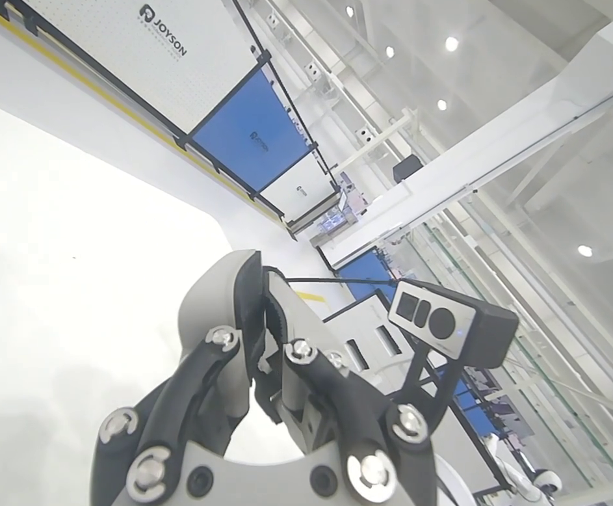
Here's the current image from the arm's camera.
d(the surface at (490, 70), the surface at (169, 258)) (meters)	4.7
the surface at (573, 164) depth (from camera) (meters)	3.7
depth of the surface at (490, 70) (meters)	3.9
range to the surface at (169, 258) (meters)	0.5
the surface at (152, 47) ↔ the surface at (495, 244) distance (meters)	5.1
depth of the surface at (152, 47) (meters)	1.8
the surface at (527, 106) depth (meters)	3.1
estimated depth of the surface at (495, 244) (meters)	5.0
